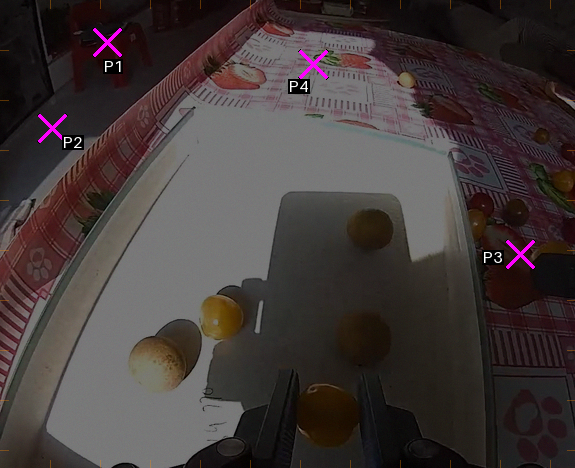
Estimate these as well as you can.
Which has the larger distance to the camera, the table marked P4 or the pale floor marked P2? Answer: The pale floor.
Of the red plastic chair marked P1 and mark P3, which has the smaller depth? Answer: Mark P3.
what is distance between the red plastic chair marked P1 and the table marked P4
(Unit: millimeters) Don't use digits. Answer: One thousand seven hundred forty-four millimetres.
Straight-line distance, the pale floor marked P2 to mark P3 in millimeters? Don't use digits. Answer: One thousand nine hundred twelve millimetres.
